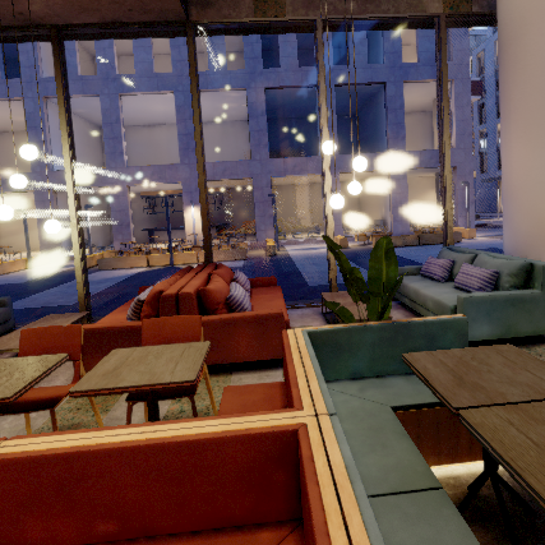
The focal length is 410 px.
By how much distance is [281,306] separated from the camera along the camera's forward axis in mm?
4965

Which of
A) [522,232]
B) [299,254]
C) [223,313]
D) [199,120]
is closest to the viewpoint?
[223,313]

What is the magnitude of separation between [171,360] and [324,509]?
5.08 ft

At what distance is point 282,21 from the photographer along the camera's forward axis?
19.9 ft

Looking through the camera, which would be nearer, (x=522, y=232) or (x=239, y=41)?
(x=522, y=232)

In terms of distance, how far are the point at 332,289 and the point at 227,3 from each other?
476cm

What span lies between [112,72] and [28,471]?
2478cm

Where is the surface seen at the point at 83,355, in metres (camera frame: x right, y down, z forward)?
(-1.85, 0.80, 4.23)

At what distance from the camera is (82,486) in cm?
158

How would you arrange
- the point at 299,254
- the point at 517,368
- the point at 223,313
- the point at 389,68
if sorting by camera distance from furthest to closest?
1. the point at 389,68
2. the point at 299,254
3. the point at 223,313
4. the point at 517,368

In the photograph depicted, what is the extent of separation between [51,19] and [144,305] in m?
4.67

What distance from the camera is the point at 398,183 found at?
23196 millimetres

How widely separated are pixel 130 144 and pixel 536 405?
32.5 metres

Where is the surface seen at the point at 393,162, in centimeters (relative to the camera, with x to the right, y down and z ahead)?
(711, -645, 2301)

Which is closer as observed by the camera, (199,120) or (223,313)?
(223,313)

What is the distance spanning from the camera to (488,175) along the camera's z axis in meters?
48.4

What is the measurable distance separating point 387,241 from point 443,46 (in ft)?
16.5

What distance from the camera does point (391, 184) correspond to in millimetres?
23196

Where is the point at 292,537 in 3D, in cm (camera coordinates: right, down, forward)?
(8, 95, 155)

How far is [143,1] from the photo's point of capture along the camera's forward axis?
5452 millimetres

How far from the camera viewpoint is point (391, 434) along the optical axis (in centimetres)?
213

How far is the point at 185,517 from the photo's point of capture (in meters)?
1.61

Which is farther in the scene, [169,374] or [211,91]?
[211,91]
